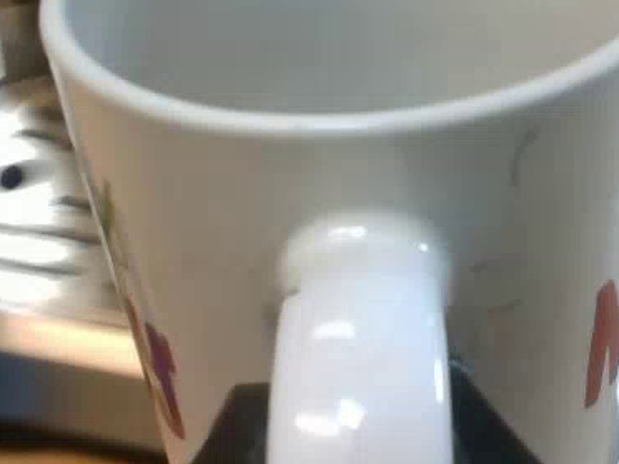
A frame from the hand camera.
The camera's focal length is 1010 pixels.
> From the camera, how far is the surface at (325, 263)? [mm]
104mm
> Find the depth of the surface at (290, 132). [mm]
102mm
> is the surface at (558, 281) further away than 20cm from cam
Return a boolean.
false
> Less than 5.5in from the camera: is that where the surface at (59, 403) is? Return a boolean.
false
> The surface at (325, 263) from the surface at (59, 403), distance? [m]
0.222m
